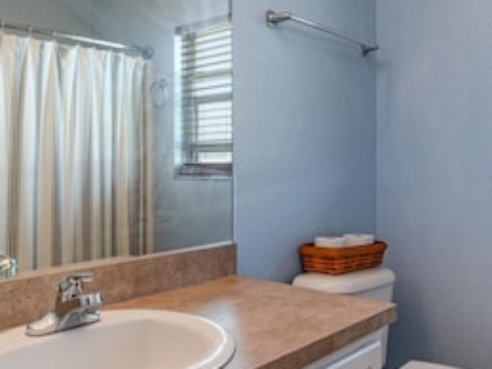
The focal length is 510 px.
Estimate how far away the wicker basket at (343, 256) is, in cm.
181.6
